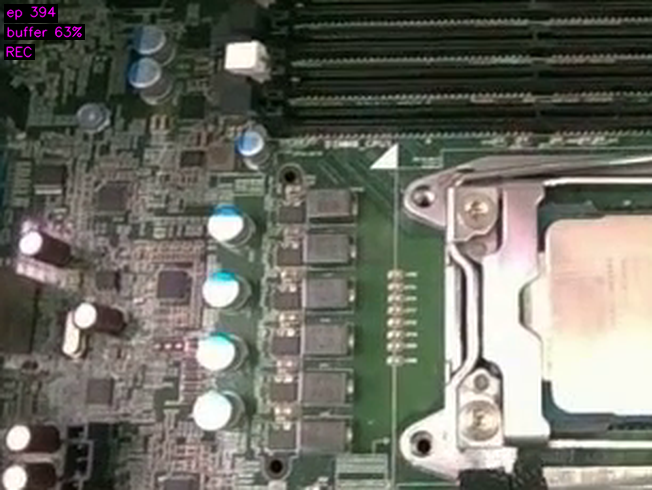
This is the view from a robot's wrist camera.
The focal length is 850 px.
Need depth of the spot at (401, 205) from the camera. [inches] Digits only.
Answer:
7.9
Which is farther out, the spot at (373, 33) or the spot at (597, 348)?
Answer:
spot at (373, 33)
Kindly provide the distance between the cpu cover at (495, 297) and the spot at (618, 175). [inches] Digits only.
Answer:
1.6
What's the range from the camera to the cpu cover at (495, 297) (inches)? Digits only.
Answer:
7.3
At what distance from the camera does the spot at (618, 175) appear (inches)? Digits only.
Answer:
7.5
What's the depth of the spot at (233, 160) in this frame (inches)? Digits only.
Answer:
8.1
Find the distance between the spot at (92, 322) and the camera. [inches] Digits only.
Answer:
7.6
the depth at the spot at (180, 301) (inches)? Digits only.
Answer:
8.0
